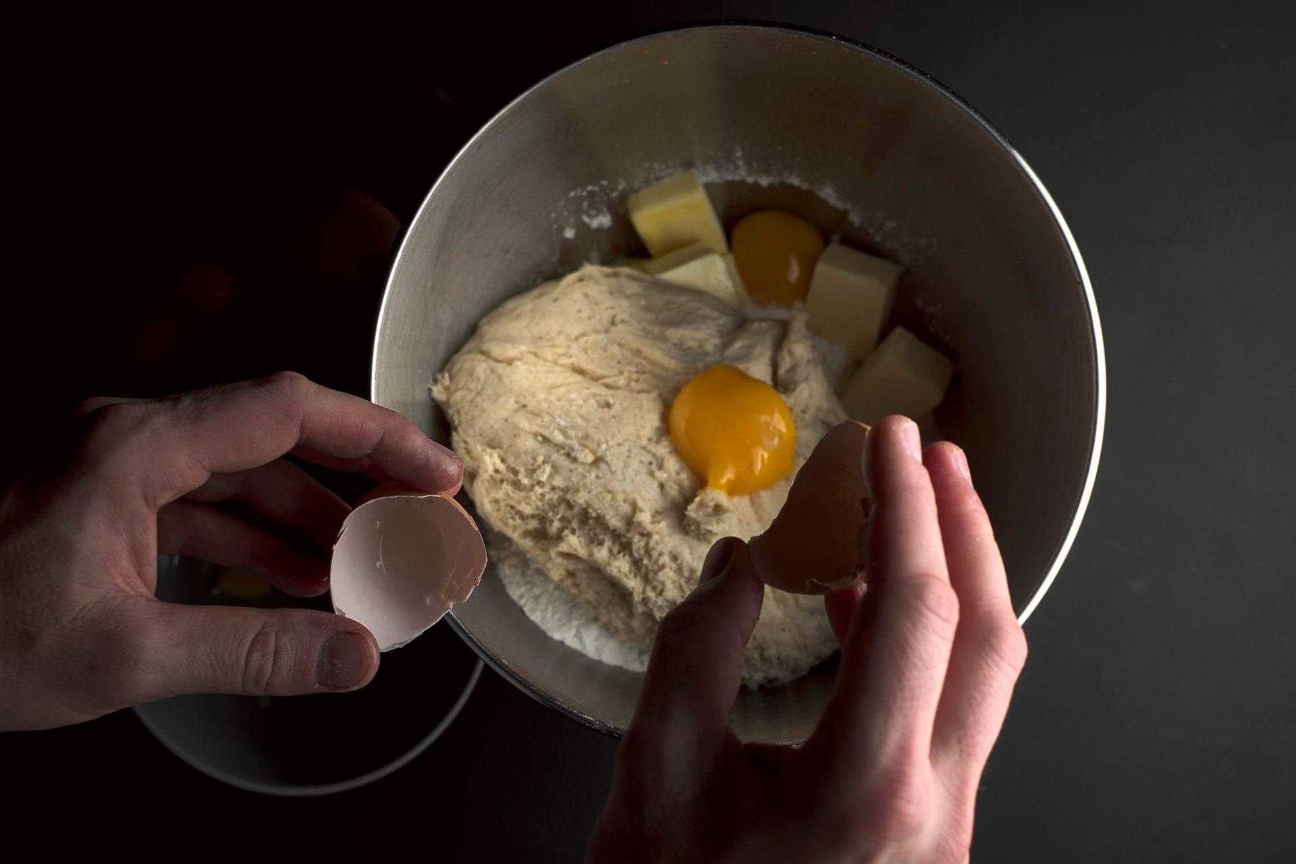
Give me the depth of the bowl rim seen at column 935, row 87. Tell me briefly. Somewhere near 30.9cm.
If I drew a straight line from point column 1251, row 217 to the butter cube on dough seen at column 897, row 380, how long would it be? Tell me briefly. Best guess: 15.3cm.
distance camera point column 1251, row 217
Tell me briefly. Estimated at 38.9cm.
Work out which of the pale dough seen at column 618, row 452 and the white eggshell fragment seen at column 405, row 563 is closer to the camera. Tell me briefly. I'd say the white eggshell fragment.
Is the stainless steel bowl seen at column 866, row 192 further away from the camera than the beige eggshell fragment seen at column 819, row 520? yep
How far into the scene is the butter cube on dough seen at column 897, row 380, counting from the camera? Tell me briefly. It's roughly 36.2cm from the lens.
